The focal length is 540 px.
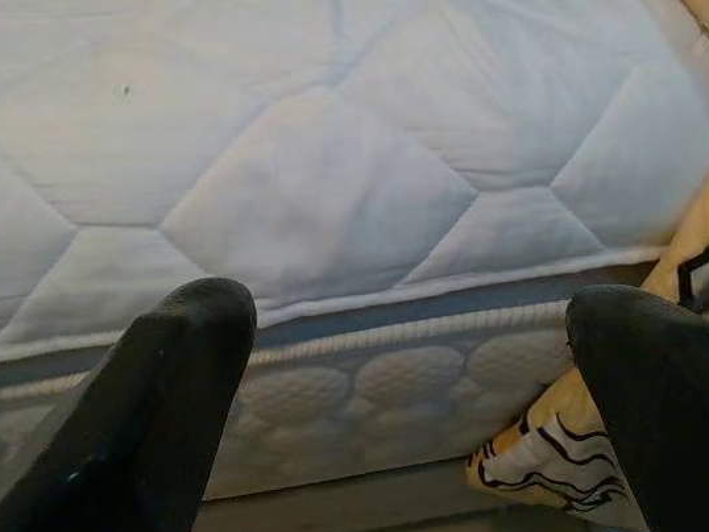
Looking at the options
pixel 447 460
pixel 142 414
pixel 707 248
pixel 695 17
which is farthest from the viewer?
pixel 447 460

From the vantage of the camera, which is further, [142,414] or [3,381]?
[3,381]

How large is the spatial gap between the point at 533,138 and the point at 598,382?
0.201 m

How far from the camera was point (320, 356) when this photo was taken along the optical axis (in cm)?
29.6

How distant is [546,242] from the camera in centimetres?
27.1

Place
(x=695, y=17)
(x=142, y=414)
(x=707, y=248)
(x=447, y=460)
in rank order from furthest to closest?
1. (x=447, y=460)
2. (x=695, y=17)
3. (x=707, y=248)
4. (x=142, y=414)

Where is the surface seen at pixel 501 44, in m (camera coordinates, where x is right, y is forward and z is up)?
(0.080, 0.288, 0.121)

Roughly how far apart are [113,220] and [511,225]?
0.630 ft

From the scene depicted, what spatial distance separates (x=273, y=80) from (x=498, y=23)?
0.131 m

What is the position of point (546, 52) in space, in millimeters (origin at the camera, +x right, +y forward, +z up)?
(104, 284, 115)

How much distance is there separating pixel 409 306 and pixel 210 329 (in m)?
0.207

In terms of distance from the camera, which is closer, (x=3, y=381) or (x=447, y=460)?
(x=3, y=381)

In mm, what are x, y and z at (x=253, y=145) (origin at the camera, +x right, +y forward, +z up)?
(-49, 264, 59)

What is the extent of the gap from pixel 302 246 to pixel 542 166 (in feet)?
0.413

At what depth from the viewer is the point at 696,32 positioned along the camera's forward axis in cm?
28.0

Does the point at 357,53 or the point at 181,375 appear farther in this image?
the point at 357,53

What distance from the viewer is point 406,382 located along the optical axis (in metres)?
0.327

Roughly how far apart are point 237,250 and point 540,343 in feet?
0.591

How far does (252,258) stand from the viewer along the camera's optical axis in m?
0.258

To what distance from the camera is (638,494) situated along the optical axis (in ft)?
0.271

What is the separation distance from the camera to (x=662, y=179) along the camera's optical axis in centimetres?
26.0

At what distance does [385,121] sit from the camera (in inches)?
10.63

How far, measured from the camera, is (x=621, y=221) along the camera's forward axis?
268mm
